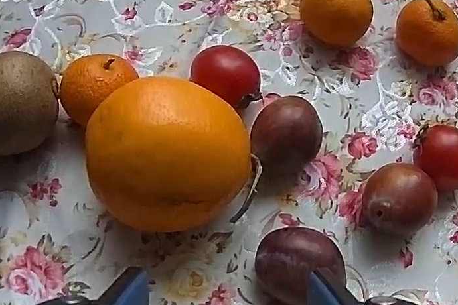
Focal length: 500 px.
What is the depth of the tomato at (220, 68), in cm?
25.3
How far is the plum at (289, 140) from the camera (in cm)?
23.2
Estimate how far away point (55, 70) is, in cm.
25.9
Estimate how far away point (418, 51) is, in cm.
27.0
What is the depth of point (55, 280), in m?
0.212
